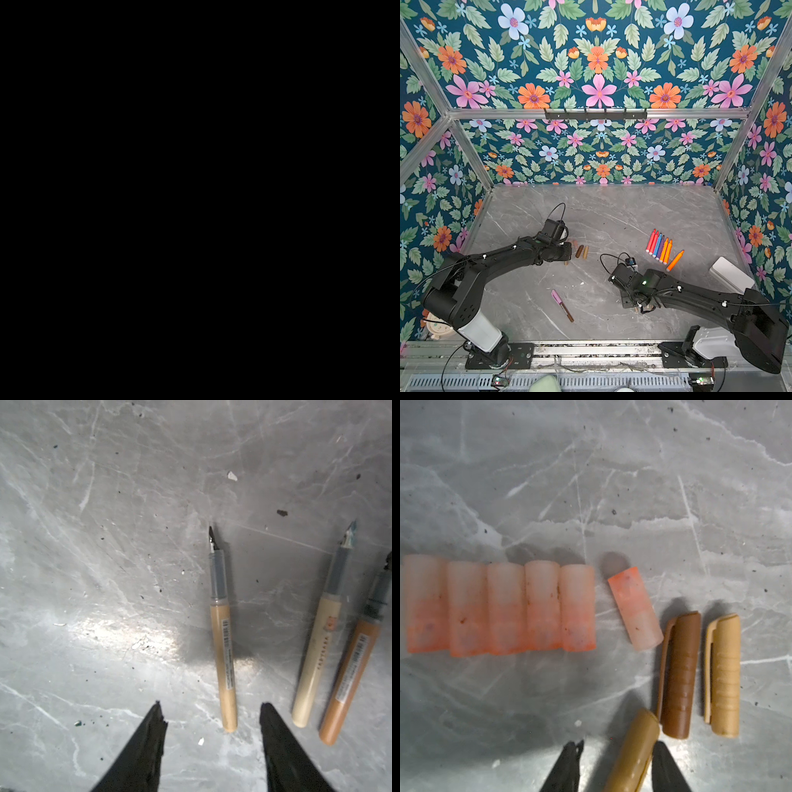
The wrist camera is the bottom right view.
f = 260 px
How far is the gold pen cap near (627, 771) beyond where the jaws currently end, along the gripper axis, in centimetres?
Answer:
about 1.6 centimetres
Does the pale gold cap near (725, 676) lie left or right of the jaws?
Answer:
right
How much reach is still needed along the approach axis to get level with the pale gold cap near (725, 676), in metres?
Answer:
about 0.040 metres
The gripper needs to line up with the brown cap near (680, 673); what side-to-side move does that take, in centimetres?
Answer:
3.2 centimetres right
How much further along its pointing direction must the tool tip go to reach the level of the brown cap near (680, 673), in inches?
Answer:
about 1.5 inches
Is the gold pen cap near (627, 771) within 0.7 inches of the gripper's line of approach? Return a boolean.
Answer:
false
